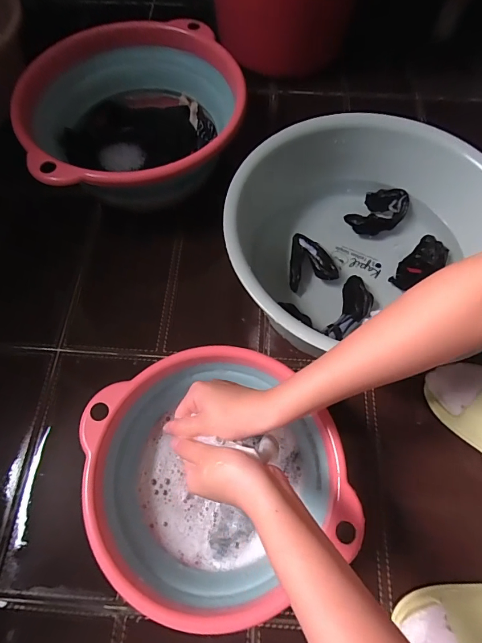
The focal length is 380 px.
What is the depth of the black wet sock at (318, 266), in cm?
57.2
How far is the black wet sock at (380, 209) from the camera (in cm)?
61.2
